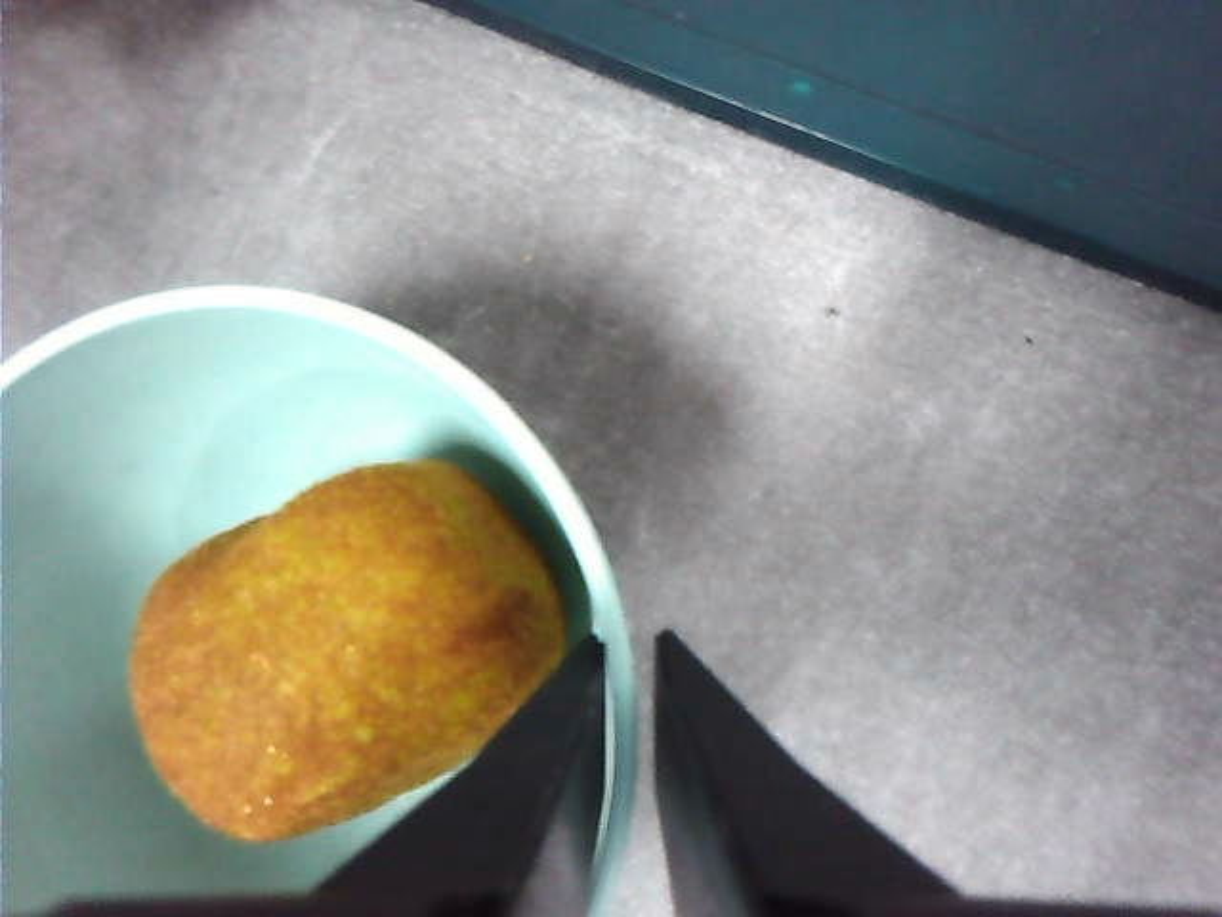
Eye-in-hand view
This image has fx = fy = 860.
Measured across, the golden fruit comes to 47 mm.
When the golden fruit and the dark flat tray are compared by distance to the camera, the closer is the golden fruit.
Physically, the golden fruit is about 67 mm in length.
